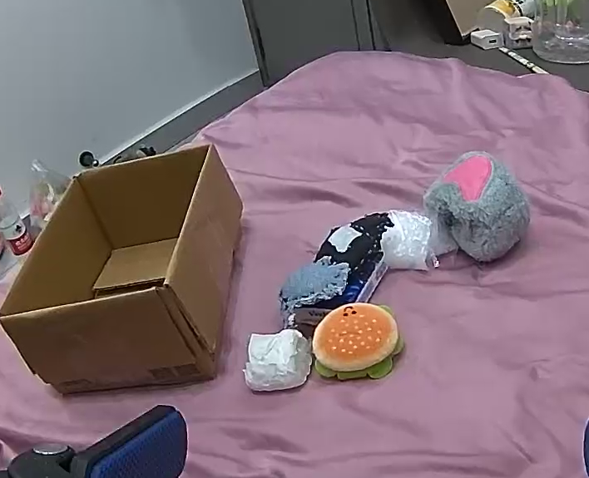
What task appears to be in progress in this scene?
Possibly packing items into a box

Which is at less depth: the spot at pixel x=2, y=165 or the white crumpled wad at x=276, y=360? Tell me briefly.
the white crumpled wad at x=276, y=360

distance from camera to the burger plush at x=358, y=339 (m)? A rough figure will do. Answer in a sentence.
I'd say 0.40 m.

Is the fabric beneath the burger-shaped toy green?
No

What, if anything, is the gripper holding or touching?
Nothing visible

